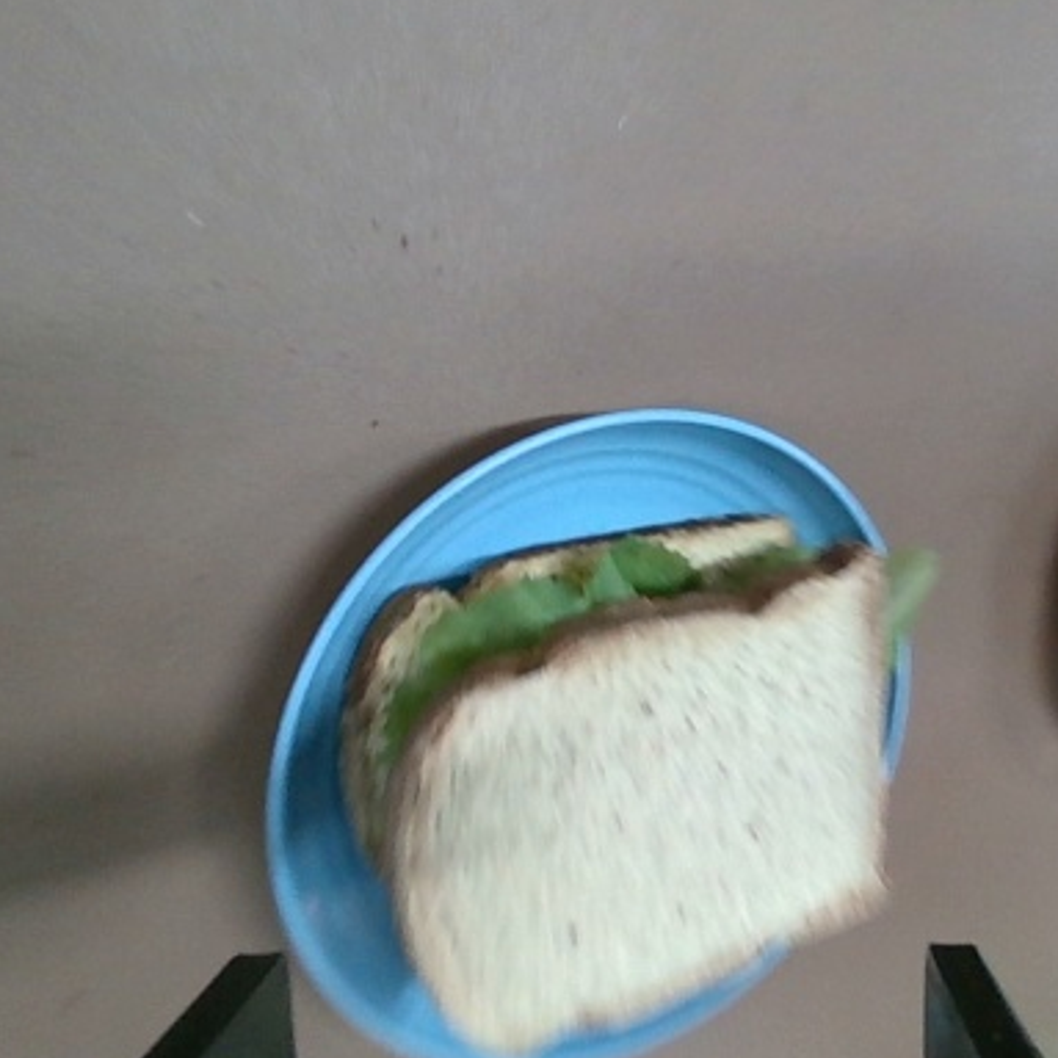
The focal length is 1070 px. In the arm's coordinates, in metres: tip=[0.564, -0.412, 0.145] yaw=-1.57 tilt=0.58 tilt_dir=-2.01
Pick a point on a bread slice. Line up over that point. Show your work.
Bread slice: pixel (639, 805)
Spot straight below the gripper: (428, 742)
Offset right in the image ≈ 0.049 m
Offset up in the image ≈ -0.029 m
Image right, in the arm's axes = (cos(yaw), sin(yaw)) = (cos(-1.57), sin(-1.57)) = (0.001, -1.000)
Image up, in the arm's axes = (-sin(yaw), cos(yaw)) = (1.000, 0.001)
Move = offset right × image right + offset up × image up = 0.049 × (0.001, -1.000) + (-0.029) × (1.000, 0.001) = (-0.029, -0.049) m
Goal = tip + move = (0.564, -0.412) + (-0.029, -0.049) = (0.535, -0.461) m
Length of the move = √((-0.029)² + (-0.049)²) = 0.057 m
Already lined up (within 0.02 m)? 0.057 ≥ 0.02, so no
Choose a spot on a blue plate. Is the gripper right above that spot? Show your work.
Blue plate: pixel (628, 468)
Spot straight below the gripper: (428, 742)
Offset right in the image ≈ 0.077 m
Offset up in the image ≈ 0.043 m
Image right, in the arm's axes = (cos(yaw), sin(yaw)) = (cos(-1.57), sin(-1.57)) = (0.001, -1.000)
Image up, in the arm's axes = (-sin(yaw), cos(yaw)) = (1.000, 0.001)
Move = offset right × image right + offset up × image up = 0.077 × (0.001, -1.000) + 0.043 × (1.000, 0.001) = (0.043, -0.077) m
Goal = tip + move = (0.564, -0.412) + (0.043, -0.077) = (0.607, -0.489) m
Length of the move = √(0.043² + (-0.077)²) = 0.088 m
Lined up (within 0.02 m)? 0.088 ≥ 0.02, so no
